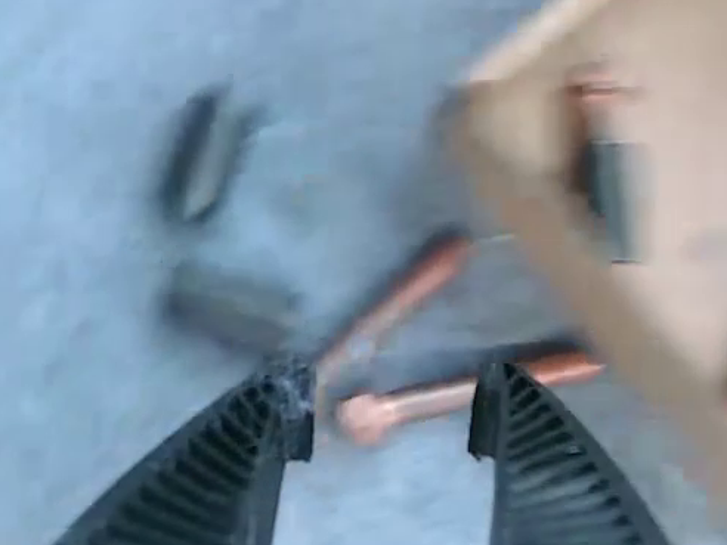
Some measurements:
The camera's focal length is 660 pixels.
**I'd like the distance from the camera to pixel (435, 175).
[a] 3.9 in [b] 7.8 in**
b

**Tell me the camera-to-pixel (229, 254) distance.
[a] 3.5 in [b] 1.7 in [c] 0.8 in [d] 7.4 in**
d

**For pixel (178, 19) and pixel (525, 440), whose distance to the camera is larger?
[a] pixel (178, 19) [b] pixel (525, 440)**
a

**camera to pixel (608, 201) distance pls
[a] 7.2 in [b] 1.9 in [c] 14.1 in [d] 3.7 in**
a

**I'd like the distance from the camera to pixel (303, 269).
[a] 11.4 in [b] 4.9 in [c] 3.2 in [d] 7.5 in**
d

